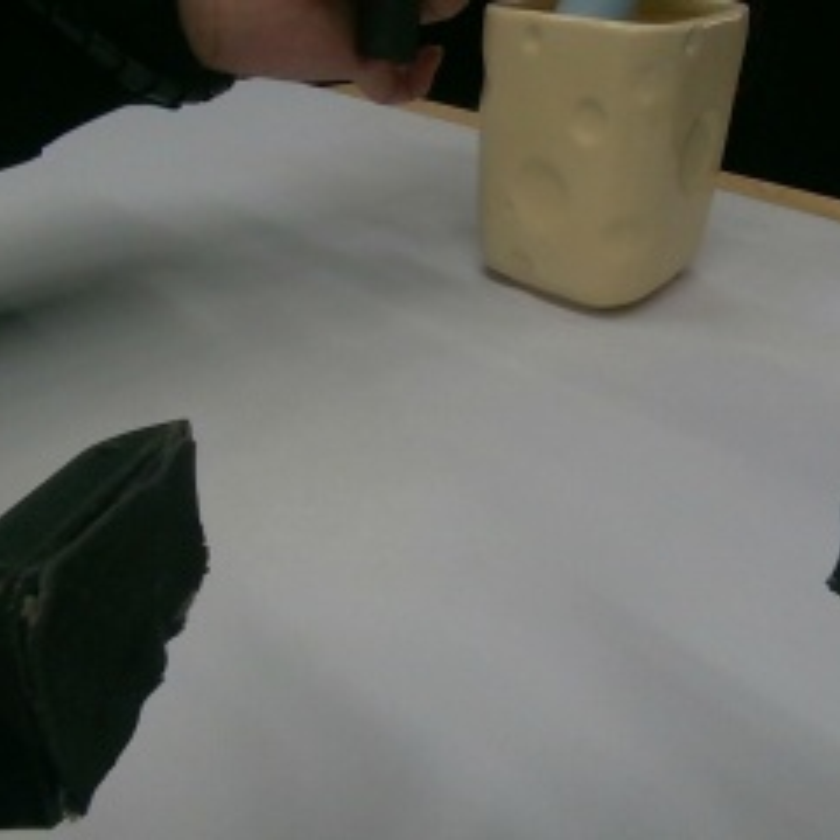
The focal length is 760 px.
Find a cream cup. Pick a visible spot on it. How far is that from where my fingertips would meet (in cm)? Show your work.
Where the fingertips would meet: pixel (503, 463), depth ≈ 11.2 cm
Cream cup: pixel (610, 141), depth ≈ 27.8 cm
Forward = object depth − fingertip depth = 27.8 − 11.2 = 16.6 cm
Right of the fingertips ≈ 5.3 cm
Down from the fingertips ≈ -10.8 cm
Total distance = √(forward² + right² + down²) = √(16.6² + 5.3² + (-10.8)²) = 20.5 cm
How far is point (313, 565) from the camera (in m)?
0.208
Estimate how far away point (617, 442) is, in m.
0.253
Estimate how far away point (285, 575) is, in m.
0.205
